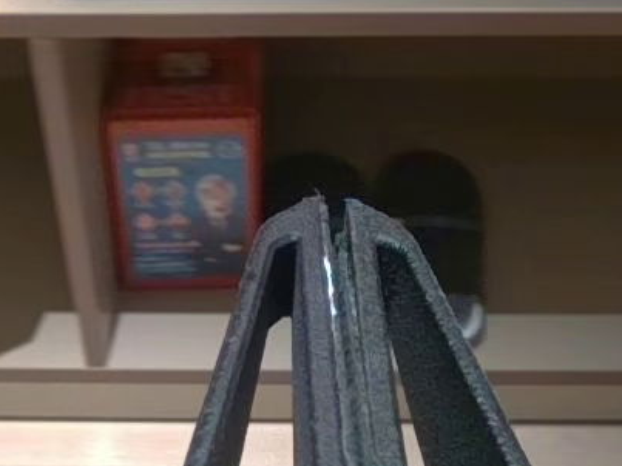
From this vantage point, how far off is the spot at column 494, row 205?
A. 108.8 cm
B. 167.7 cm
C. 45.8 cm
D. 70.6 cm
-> A.
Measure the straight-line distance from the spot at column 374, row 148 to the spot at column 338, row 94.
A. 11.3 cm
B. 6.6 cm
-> A.
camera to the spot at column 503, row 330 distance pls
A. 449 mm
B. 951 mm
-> B.
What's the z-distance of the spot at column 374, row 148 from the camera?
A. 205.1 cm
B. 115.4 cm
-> B.
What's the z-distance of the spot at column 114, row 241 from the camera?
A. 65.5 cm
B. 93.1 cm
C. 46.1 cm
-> B.
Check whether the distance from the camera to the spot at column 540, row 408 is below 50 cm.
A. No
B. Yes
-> A.
